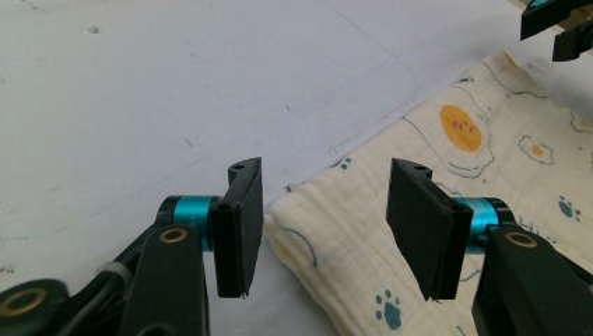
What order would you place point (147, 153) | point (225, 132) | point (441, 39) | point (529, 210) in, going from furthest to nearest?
point (441, 39), point (529, 210), point (225, 132), point (147, 153)

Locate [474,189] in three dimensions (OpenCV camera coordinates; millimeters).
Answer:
(115, 14, 194)

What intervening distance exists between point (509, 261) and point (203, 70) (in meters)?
0.184

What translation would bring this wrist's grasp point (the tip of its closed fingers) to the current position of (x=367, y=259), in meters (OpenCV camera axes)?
(0.023, 0.036, 0.029)

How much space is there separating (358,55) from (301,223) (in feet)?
0.558

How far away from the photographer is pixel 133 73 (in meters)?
0.175

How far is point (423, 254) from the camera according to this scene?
0.264ft

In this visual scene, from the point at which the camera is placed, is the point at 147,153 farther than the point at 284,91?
No

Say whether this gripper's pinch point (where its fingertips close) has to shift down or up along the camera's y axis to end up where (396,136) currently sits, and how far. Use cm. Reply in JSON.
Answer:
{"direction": "up", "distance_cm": 2.7}

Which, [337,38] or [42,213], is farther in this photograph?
[337,38]

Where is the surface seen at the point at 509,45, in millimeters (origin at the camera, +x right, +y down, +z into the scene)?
(250, -144, 353)

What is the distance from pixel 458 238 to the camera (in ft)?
0.235

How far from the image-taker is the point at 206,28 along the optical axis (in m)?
0.216

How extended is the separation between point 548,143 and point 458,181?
0.124 meters

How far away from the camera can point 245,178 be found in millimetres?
87

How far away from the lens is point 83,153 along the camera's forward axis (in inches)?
5.51

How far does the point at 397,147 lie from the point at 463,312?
9.5 cm

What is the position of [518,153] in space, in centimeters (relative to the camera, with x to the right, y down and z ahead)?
(16.9, -1.1, 23.0)

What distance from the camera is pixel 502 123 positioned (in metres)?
0.240

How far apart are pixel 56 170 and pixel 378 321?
156 mm

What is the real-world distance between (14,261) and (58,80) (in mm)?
96

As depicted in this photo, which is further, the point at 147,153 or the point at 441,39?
the point at 441,39

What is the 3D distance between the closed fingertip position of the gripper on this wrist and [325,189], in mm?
39

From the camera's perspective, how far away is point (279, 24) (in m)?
0.245

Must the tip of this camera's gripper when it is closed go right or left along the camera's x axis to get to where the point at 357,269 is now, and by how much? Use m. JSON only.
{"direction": "right", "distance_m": 0.018}

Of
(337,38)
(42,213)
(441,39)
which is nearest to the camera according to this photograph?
(42,213)

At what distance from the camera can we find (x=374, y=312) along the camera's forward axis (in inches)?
5.20
